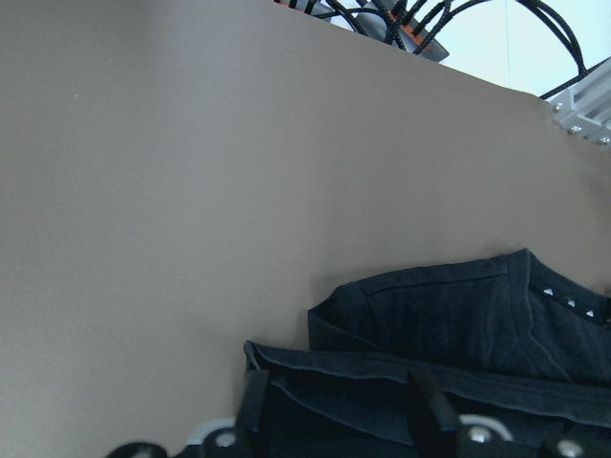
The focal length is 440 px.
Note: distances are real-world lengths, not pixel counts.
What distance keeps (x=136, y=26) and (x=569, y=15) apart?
1.944 ft

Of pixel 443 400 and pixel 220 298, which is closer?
pixel 443 400

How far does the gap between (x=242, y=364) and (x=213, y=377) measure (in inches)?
0.66

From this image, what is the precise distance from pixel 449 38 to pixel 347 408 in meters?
0.432

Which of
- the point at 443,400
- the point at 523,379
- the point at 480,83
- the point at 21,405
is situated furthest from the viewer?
the point at 480,83

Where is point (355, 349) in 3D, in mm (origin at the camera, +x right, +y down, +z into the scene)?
(29, 70, 261)

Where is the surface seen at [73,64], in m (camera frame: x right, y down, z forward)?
(-0.146, -0.105, 0.278)

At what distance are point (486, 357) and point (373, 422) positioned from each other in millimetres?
101

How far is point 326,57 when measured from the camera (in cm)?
34.4

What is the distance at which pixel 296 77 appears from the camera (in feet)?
1.079

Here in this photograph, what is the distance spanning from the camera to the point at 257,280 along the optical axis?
0.268 meters

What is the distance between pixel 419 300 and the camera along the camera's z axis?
0.974 feet

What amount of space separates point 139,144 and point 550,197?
0.319 metres

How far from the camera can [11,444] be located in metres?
0.205

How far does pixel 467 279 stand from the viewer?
1.031 feet

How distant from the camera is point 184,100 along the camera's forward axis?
11.57 inches

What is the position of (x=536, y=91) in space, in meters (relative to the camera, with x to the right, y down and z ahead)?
(0.269, -0.164, 0.519)

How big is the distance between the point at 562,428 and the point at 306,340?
0.165 metres

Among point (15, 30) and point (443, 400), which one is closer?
point (443, 400)

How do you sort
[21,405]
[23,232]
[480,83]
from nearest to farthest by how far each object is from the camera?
[21,405] < [23,232] < [480,83]

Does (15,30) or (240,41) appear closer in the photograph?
(15,30)

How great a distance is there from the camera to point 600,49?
1.954 feet

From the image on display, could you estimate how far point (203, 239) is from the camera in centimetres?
26.6
